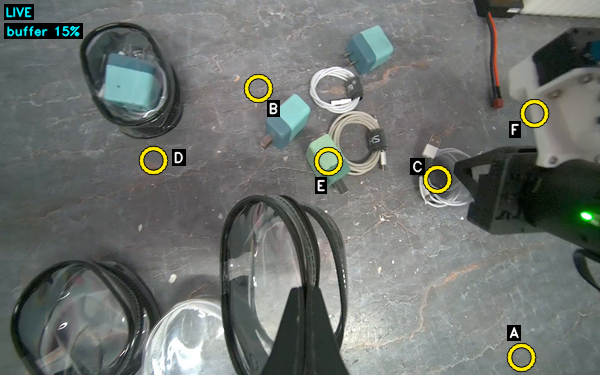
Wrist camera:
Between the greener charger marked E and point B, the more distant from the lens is point B.
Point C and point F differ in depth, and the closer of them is point F.
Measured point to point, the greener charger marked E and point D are 19.2 centimeters apart.
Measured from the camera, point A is 25.3 centimeters away.
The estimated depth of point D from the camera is 23.1 centimeters.
